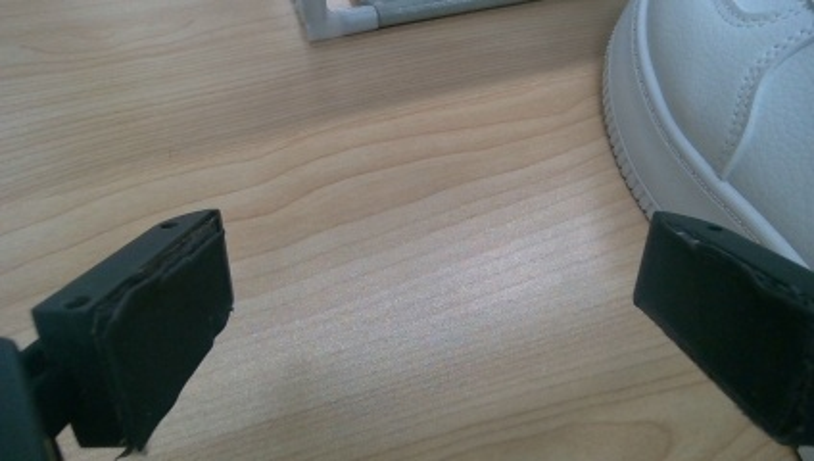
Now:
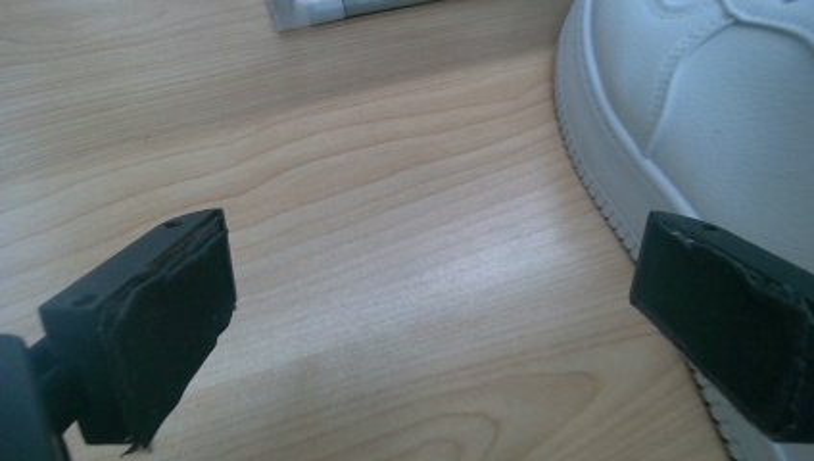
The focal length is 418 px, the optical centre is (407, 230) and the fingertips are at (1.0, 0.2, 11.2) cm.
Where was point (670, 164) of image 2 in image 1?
[755, 187]
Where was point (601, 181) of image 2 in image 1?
[661, 202]
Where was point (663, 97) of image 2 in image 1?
[744, 112]
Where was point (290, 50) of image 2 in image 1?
[321, 61]
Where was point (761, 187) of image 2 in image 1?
out of view
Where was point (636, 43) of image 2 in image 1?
[708, 53]
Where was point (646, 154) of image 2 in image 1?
[722, 176]
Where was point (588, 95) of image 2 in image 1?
[647, 109]
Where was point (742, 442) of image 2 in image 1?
out of view
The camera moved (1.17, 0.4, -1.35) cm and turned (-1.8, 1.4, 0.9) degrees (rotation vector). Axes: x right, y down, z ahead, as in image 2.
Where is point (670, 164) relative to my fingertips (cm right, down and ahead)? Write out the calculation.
Same point in image 1: (755, 187)
Lens distortion: small
With the camera's turn undone = (755, 187) rotated by (1.8, -1.4, -0.9) degrees = (739, 169)
Shift in x = 739 - 670 = 69 px
Pixels from centre = 739 - 407 = 332 px
Depth = (focal length · move right - pixels from centre · move ahead) / shift = (418 · 1.17 - 332 · (-1.35)) / 69 = (489.06 - (-448.2)) / 69 = 937.26 / 69 = 13.6 cm
Right of the camera ≈ 8.7 cm
Down from the camera ≈ -2.2 cm
Offset = (right, down, depth) - fingertips = (8.7, -2.2, 13.6) - (1.0, 0.2, 11.2) = (7.7, -2.4, 2.4) cm
Is that point where the fingertips would close? no
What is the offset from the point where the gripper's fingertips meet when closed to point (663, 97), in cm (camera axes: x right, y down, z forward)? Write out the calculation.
Same point in image 1: (744, 112)
Lens distortion: small
With the camera's turn undone = (744, 112) rotated by (1.8, -1.4, -0.9) degrees = (729, 95)
Shift in x = 729 - 663 = 66 px
Pixels from centre = 729 - 407 = 322 px
Depth = (focal length · move right - pixels from centre · move ahead) / shift = (418 · 1.17 - 322 · (-1.35)) / 66 = (489.06 - (-434.7)) / 66 = 923.76 / 66 = 14.0 cm
Right of the camera = (x - centre x) · depth / focal length = (663 - 407) · 14.0 / 418 = 8.6 cm
Down from the camera = (y - centre y) · depth / focal length = (97 - 230) · 14.0 / 418 = -4.5 cm
Offset = (right, down, depth) - fingertips = (8.6, -4.5, 14.0) - (1.0, 0.2, 11.2) = (7.6, -4.7, 2.8) cm
Is that point where the fingertips would close? no
